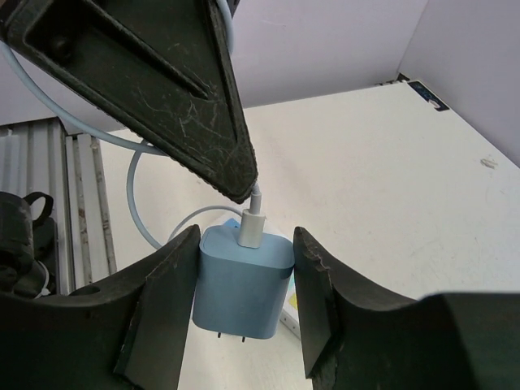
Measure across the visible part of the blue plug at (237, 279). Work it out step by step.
Actual size ≈ 3.8 cm
Opposite edges: (199, 271), (286, 290)
Size in the image = √((286 − 199)² + (290 − 271)²) = 89 px
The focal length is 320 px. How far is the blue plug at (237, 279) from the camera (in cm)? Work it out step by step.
Distance = focal length × actual size ÷ size in the image = 320 × 3.8 ÷ 89 = 13.7 cm
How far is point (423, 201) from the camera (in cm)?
51.1
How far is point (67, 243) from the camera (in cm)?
42.3
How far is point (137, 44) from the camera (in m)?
0.103
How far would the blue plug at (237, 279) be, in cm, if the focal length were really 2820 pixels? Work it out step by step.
Distance = focal length × actual size ÷ size in the image = 2820 × 3.8 ÷ 89 = 120.4 cm
